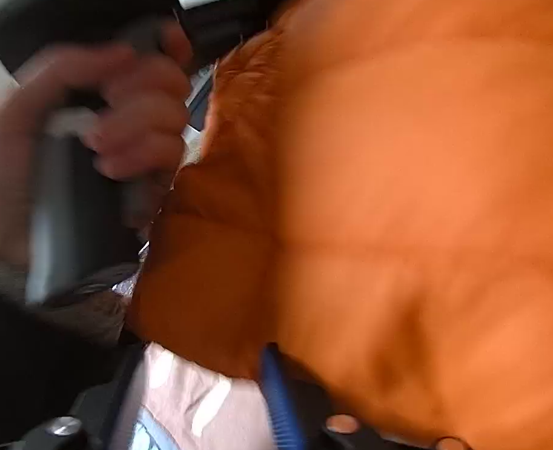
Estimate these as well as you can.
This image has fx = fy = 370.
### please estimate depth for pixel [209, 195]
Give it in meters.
0.150

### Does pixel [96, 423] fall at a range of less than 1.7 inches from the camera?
no

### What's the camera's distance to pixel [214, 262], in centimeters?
14.2

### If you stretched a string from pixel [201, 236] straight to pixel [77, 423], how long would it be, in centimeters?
9.1

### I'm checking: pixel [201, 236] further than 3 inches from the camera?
yes

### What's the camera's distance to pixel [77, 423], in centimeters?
6.4

